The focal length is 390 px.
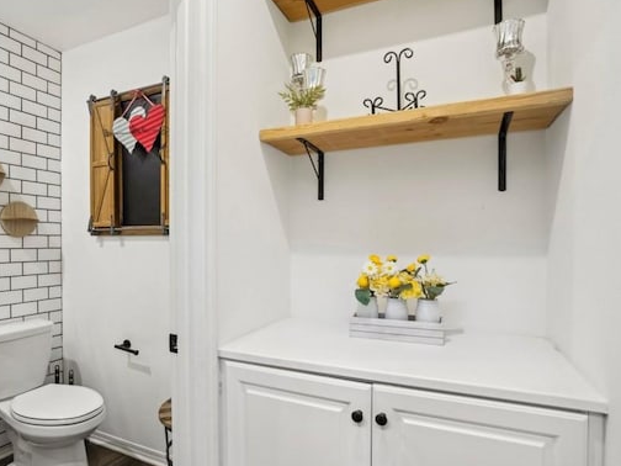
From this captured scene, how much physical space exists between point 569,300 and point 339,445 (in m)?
0.73

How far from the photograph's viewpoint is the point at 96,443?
7.42 feet

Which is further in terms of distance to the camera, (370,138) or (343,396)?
(370,138)

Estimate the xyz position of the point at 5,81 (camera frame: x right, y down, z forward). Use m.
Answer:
(-1.75, -0.86, 2.14)

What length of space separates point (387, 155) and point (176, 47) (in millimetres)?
837

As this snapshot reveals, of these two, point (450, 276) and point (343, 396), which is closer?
point (343, 396)

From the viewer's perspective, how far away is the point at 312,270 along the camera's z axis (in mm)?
1647

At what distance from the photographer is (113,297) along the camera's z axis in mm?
2209

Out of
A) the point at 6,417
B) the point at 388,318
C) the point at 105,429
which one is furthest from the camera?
the point at 105,429

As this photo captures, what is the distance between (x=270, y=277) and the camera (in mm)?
1493

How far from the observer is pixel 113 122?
2.18 m

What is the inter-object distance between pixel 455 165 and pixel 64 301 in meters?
2.42

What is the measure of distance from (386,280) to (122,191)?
65.6 inches

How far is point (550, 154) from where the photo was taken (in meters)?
1.32

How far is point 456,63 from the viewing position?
4.87 feet

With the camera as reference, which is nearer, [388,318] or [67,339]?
[388,318]

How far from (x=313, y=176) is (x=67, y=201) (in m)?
1.74

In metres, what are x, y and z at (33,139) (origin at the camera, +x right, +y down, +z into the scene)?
(-1.68, -0.57, 2.27)

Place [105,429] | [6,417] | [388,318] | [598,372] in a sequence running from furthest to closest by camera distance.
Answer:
[105,429], [6,417], [388,318], [598,372]

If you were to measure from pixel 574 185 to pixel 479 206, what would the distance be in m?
0.38

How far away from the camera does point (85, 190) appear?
233 centimetres

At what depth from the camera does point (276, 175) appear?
1.57 meters

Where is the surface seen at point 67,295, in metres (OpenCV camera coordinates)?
(-1.57, 0.40, 2.40)
